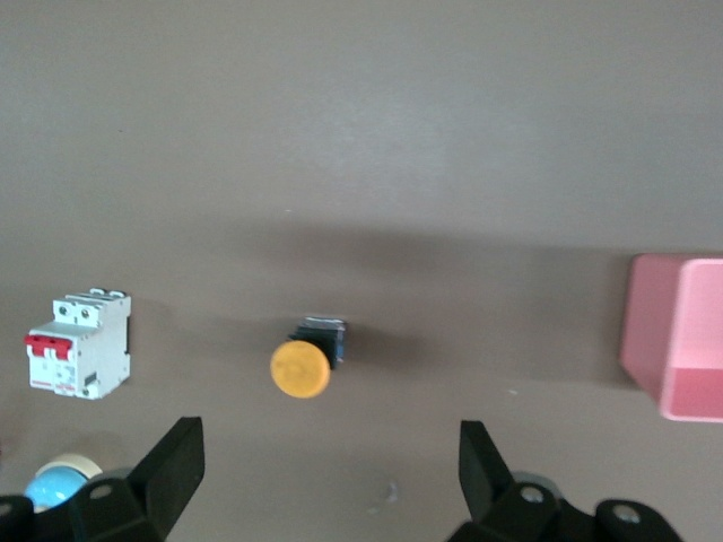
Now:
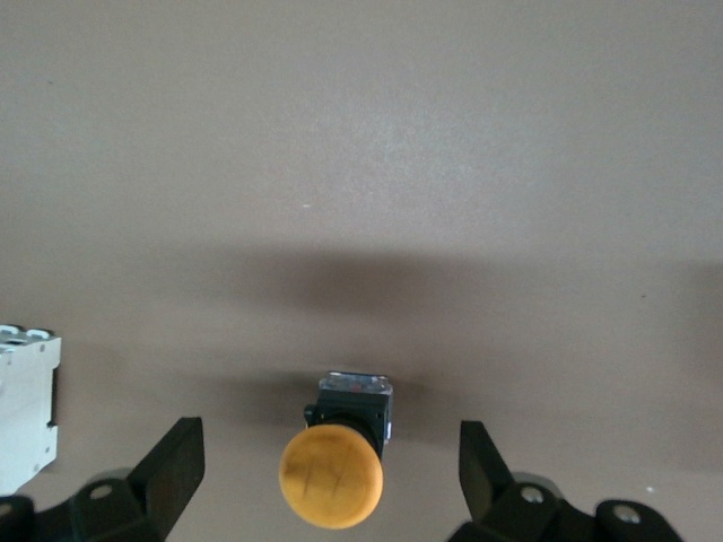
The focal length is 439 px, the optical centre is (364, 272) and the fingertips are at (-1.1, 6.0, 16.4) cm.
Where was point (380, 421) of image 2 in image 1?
[333, 345]
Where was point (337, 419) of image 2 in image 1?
[305, 340]
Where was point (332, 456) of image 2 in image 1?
[300, 357]
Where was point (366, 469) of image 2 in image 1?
[319, 364]
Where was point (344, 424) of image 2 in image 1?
[308, 342]
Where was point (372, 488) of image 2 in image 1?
[322, 375]
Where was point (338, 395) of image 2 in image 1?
[309, 330]
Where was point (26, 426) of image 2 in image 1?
[114, 352]
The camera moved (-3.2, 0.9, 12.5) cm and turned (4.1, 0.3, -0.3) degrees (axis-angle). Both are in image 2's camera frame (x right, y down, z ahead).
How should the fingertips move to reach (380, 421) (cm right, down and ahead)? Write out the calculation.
Same point in image 1: (333, 345)
Lens distortion: small
With the camera's turn undone = (333, 345) rotated by (-4.1, -0.3, 0.3) degrees = (330, 378)
Parallax in x = 330 − 380 = -50 px
Pixels from centre = 330 − 364 = -34 px
Depth = (focal length × move right − pixels from centre × move ahead) / parallax = (439 × (-3.2) − (-34) × 12.5) / (-50) = (-1404.8 − (-425)) / (-50) = -979.8 / (-50) = 19.6 cm
Right of the camera = (x − centre x) × depth / focal length = (380 − 364) × 19.6 / 439 = 0.7 cm
Down from the camera = (y − centre y) × depth / focal length = (421 − 272) × 19.6 / 439 = 6.7 cm
Offset = (right, down, depth) − fingertips = (0.7, 6.7, 19.6) − (-1.1, 6.0, 16.4) = (1.8, 0.7, 3.2) cm
Between the fingers? no
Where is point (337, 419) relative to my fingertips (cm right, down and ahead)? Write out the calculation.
Same point in image 1: (305, 340)
Lens distortion: small
With the camera's turn undone = (305, 340) rotated by (-4.1, -0.3, 0.3) degrees = (301, 372)
Parallax in y = 372 − 419 = -47 px
Pixels from centre = 372 − 272 = 100 px
Depth = (focal length × move down − pixels from centre × move ahead) / parallax = (439 × 0.9 − 100 × 12.5) / (-47) = (395.1 − 1250) / (-47) = -854.9 / (-47) = 18.2 cm
Right of the camera = (x − centre x) × depth / focal length = (337 − 364) × 18.2 / 439 = -1.1 cm
Down from the camera = (y − centre y) × depth / focal length = (419 − 272) × 18.2 / 439 = 6.1 cm
Offset = (right, down, depth) − fingertips = (-1.1, 6.1, 18.2) − (-1.1, 6.0, 16.4) = (0.0, 0.1, 1.8) cm
Between the fingers? no
